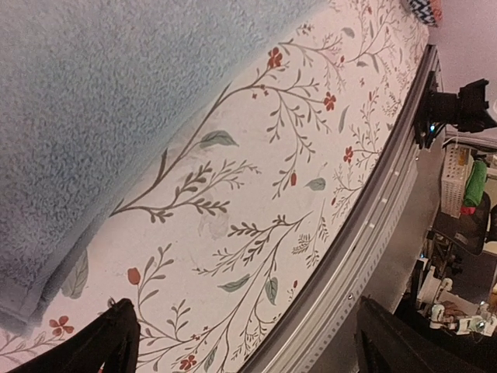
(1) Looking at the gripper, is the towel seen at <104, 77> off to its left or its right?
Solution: left
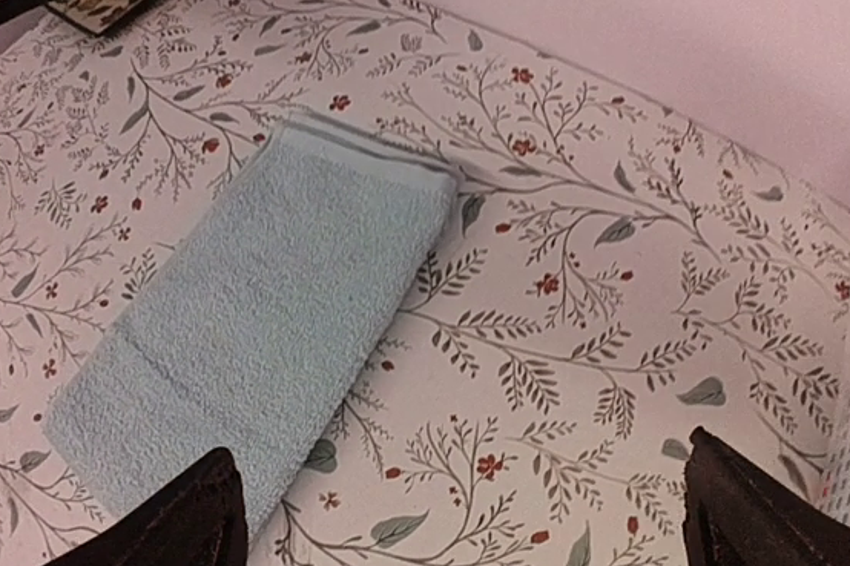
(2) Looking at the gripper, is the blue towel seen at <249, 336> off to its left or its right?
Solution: left
